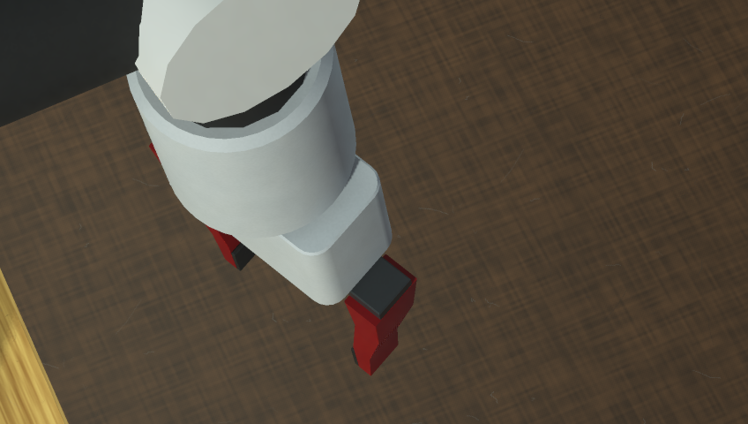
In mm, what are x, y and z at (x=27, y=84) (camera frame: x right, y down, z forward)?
(-88, -32, 730)

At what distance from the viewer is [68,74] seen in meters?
0.736

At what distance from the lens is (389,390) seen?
229.4 centimetres

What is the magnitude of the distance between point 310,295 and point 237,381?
136.4 centimetres

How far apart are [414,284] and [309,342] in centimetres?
136.6

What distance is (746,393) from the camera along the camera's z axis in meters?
2.298

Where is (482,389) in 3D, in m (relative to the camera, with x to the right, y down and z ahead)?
(0.086, 0.142, 2.296)

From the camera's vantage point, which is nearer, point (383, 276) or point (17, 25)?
point (17, 25)

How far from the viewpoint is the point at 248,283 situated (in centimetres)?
233.7

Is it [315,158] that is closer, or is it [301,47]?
[301,47]

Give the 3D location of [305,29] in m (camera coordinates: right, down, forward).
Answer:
(-0.018, -0.048, 0.763)

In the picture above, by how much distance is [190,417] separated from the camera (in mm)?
2281

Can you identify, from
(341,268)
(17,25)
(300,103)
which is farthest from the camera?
(341,268)

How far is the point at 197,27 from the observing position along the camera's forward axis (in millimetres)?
728

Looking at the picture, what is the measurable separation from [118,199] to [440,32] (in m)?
0.313

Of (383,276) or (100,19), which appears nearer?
(100,19)

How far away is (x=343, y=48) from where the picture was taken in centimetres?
244.4

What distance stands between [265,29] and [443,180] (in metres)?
1.638

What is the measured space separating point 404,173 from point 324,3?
1.631m

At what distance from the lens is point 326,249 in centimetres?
89.4

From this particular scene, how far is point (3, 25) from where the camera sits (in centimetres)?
72.1

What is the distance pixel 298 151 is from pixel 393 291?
0.113 metres

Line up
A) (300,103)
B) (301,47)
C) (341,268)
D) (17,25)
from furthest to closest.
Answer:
(341,268) → (300,103) → (301,47) → (17,25)
